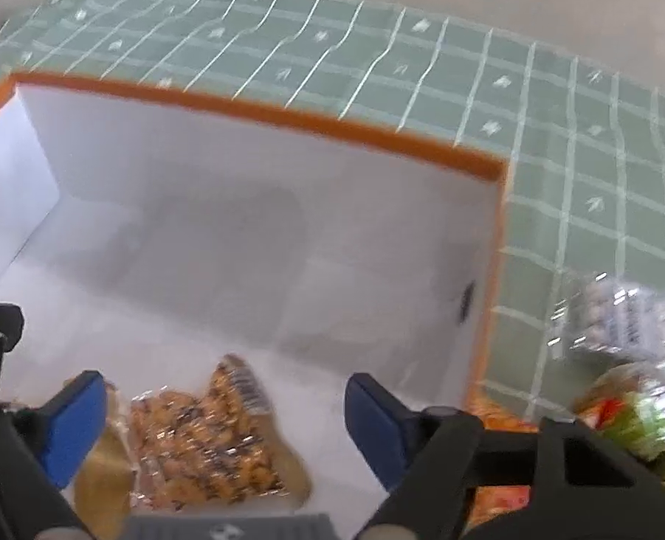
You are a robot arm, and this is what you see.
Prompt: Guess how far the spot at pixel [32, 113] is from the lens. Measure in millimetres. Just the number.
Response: 307

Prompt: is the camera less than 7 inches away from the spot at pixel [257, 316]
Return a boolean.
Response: False

